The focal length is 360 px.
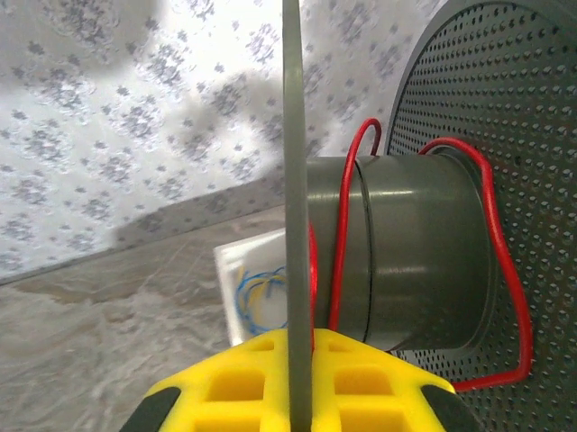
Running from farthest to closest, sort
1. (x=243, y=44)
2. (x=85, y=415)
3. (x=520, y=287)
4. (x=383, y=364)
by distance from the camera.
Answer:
(x=85, y=415), (x=243, y=44), (x=520, y=287), (x=383, y=364)

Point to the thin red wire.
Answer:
(338, 243)

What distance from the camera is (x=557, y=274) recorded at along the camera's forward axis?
85 millimetres

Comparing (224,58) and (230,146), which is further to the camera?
(230,146)

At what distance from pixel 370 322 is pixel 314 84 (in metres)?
0.431

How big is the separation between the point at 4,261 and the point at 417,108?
0.669 m

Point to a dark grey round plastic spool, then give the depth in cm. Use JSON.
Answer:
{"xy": [415, 260], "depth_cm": 11.2}

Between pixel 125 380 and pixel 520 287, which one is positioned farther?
pixel 125 380

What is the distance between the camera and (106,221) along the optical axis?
1.853 feet

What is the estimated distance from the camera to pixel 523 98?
0.095 m

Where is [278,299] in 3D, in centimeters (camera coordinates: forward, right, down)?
(53.4, -2.2, 12.5)

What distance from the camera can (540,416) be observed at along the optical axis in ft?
0.297

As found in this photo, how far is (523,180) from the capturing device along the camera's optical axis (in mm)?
96

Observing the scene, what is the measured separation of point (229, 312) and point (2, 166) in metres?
0.339

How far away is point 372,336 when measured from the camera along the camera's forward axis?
118 mm

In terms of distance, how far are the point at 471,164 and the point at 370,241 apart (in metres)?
0.044

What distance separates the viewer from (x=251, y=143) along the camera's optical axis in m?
0.533

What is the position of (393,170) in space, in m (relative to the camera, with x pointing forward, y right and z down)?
(0.125, 0.036, -0.016)

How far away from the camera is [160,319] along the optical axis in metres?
0.532
